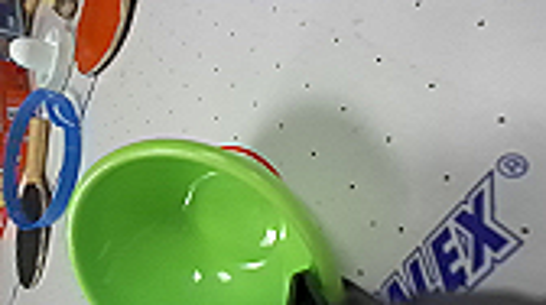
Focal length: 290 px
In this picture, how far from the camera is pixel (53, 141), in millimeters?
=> 446 mm
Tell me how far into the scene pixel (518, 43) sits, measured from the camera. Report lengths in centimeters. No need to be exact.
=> 10 cm
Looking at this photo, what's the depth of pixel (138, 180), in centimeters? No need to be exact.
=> 14 cm
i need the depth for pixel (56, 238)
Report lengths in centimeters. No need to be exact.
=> 38 cm
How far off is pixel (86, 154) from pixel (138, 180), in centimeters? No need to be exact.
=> 27 cm
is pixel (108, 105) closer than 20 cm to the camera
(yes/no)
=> No
